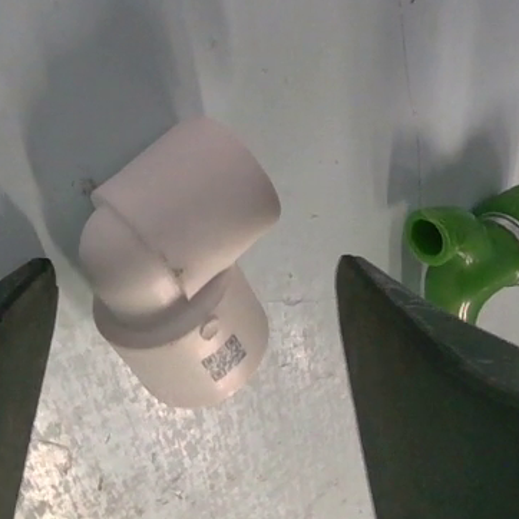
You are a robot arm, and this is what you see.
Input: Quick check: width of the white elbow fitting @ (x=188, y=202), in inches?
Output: Just about 2.1 inches.
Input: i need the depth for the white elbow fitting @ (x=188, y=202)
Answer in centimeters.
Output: Its depth is about 13.7 centimeters.
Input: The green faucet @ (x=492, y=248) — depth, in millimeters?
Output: I'd say 231 millimeters.
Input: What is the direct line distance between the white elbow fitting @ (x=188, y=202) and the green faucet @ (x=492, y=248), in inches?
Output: Just about 5.8 inches.
